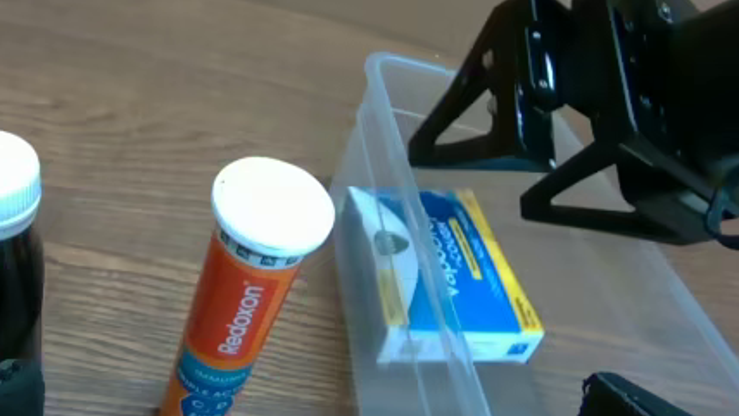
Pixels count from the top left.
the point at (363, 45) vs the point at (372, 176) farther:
the point at (363, 45)
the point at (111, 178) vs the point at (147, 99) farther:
the point at (147, 99)
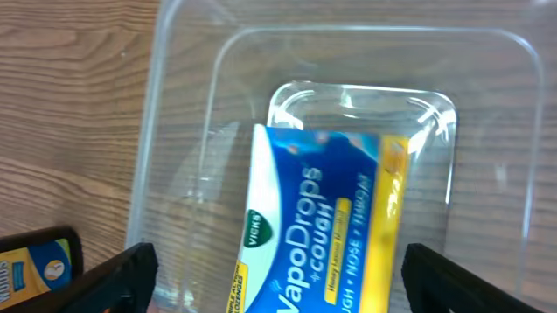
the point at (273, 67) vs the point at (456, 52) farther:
the point at (273, 67)
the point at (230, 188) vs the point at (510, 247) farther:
the point at (230, 188)
